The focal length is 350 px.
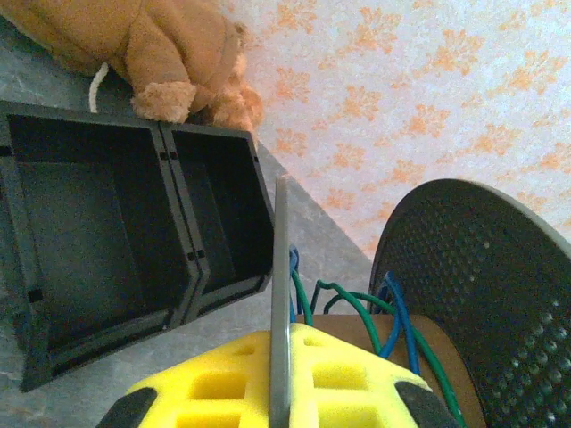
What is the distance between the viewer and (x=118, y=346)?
0.270m

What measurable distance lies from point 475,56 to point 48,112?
42.8 centimetres

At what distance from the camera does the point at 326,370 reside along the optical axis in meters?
0.071

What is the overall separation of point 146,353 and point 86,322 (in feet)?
0.208

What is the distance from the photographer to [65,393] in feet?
0.863

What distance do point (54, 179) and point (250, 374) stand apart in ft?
0.997

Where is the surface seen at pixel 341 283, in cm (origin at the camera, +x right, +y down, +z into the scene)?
(10.4, 11.8, 60.7)

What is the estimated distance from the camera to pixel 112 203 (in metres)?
0.331

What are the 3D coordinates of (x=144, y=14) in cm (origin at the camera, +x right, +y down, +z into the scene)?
(-11.7, -17.1, 29.7)

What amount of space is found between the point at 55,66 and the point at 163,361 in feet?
0.976

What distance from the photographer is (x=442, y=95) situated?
441 millimetres

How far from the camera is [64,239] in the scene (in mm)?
291

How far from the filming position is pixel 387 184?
0.569 m

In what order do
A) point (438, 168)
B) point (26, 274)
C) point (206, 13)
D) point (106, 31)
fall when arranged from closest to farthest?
point (26, 274) < point (106, 31) < point (206, 13) < point (438, 168)

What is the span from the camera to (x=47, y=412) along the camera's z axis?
252mm

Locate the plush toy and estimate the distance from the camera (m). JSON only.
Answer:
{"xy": [161, 53], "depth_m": 0.303}

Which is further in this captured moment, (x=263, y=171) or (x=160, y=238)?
(x=263, y=171)

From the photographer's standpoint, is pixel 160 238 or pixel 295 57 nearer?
pixel 160 238

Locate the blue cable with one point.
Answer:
(401, 314)
